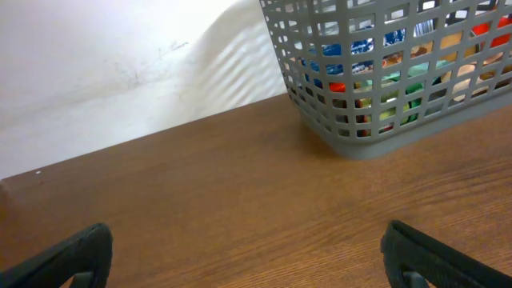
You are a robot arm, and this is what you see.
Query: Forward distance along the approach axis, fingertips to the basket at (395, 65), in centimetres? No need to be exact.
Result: about 21 centimetres
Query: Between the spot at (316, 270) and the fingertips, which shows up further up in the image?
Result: the fingertips
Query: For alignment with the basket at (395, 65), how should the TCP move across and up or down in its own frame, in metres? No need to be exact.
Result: right: 0.15 metres and up: 0.03 metres
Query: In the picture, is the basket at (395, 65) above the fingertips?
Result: yes
